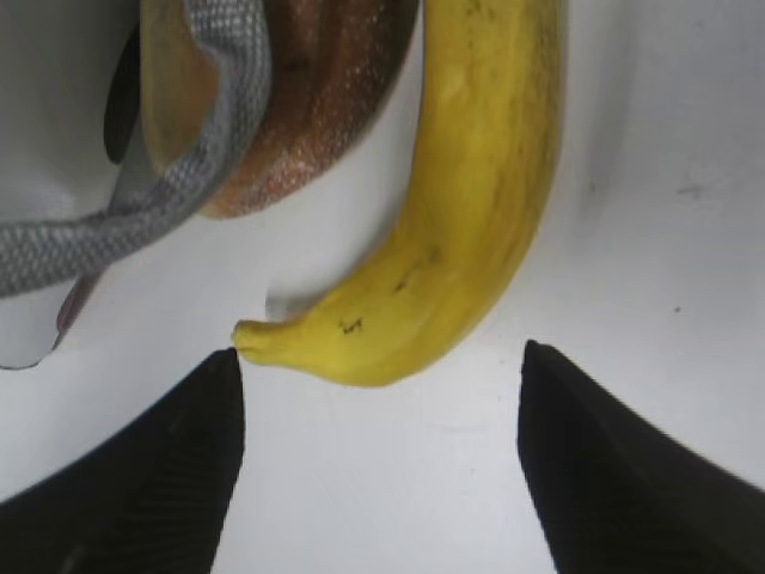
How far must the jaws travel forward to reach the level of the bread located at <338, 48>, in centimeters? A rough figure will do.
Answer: 6
